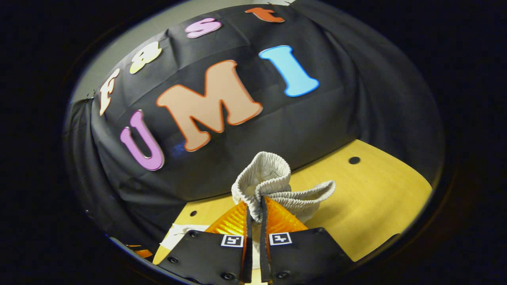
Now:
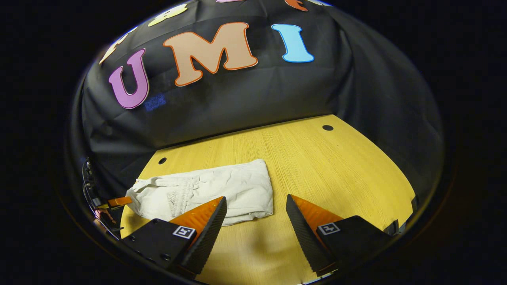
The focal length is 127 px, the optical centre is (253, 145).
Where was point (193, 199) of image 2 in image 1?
hidden
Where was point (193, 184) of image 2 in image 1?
hidden
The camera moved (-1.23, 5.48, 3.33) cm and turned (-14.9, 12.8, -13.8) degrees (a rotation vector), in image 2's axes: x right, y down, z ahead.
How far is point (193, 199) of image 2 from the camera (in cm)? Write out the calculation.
Match in image 1: hidden, so can't triangulate
Depth ≈ 32.1 cm
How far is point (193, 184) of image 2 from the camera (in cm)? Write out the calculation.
Match in image 1: hidden, so can't triangulate
Depth ≈ 37.7 cm
